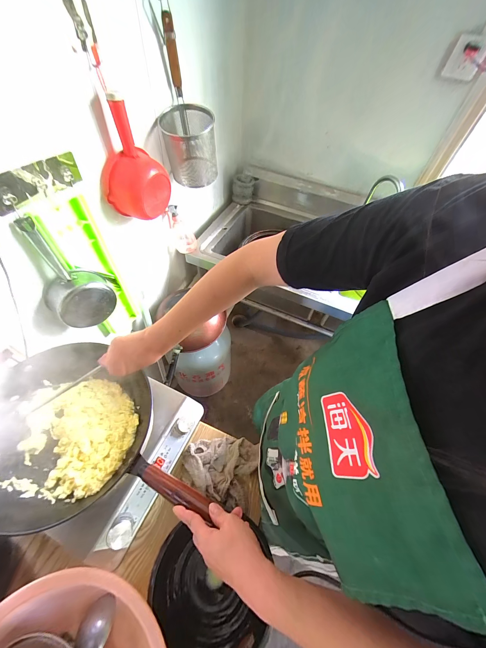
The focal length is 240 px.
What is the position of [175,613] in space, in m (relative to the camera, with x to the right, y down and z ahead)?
(-0.126, 0.539, 0.448)

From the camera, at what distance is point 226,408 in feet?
4.823

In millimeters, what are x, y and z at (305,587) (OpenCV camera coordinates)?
(73, 306, 280)

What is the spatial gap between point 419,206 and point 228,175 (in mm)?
1183

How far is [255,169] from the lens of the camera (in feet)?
3.856

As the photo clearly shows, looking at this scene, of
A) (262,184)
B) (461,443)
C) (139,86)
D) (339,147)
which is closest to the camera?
(461,443)

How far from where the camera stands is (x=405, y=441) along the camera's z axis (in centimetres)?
18.4

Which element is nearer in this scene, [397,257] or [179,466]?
[397,257]

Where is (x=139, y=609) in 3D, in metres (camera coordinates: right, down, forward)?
(-0.167, 0.462, 0.390)

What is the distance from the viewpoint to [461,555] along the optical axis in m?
0.151

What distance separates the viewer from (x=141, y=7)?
475mm

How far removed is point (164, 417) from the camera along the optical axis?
1.918 ft

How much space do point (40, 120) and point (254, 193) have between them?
0.880 m

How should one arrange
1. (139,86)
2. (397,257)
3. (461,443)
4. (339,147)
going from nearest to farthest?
(461,443), (397,257), (139,86), (339,147)

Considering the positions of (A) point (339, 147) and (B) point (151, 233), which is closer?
(B) point (151, 233)

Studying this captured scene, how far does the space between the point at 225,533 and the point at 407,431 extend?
0.912 ft

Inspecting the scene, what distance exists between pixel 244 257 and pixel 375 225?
0.612 ft

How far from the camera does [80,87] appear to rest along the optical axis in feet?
1.676

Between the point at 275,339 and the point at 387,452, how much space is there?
1602mm

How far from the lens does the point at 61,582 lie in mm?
408

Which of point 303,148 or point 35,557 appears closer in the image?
point 35,557

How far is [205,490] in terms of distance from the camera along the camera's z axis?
541 mm

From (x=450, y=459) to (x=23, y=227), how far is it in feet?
2.357
